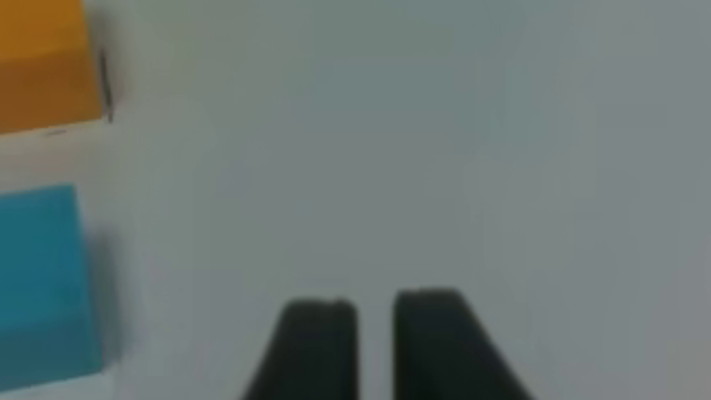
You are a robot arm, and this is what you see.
I need to line up with the orange block. How far sideways? No need to be exact. Reply in plain English.
Answer: Just about 8 cm to the left.
I need to line up with the blue cube. How far sideways? No need to be exact. Reply in plain English.
Answer: Just about 8 cm to the left.
Robot, how far forward along the gripper's pointing direction is the blue cube from your fingertips? No need to be exact. Reply in plain English.
Answer: It's 21 cm.
